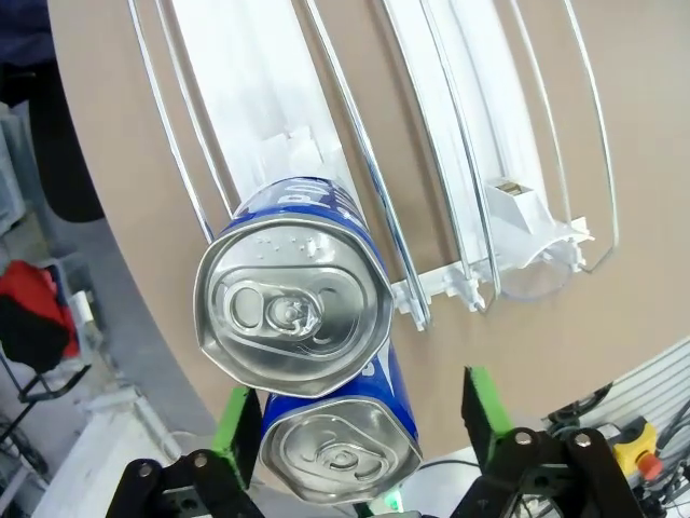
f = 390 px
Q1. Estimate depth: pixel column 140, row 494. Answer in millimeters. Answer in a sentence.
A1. The distance between the lens and pixel column 140, row 494 is 78 millimeters.

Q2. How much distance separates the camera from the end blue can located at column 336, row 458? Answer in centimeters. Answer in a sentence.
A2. Measured from the camera, the end blue can located at column 336, row 458 is 11.7 centimeters away.

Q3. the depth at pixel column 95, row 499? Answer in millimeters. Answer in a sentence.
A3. Pixel column 95, row 499 lies at roughly 934 millimeters from the camera.

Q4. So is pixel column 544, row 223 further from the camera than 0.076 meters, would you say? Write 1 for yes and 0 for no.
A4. 1

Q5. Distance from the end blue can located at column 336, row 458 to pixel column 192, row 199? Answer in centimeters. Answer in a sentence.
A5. The distance of pixel column 192, row 199 from the end blue can located at column 336, row 458 is about 17.3 centimeters.

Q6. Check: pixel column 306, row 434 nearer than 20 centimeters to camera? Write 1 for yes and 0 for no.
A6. 1

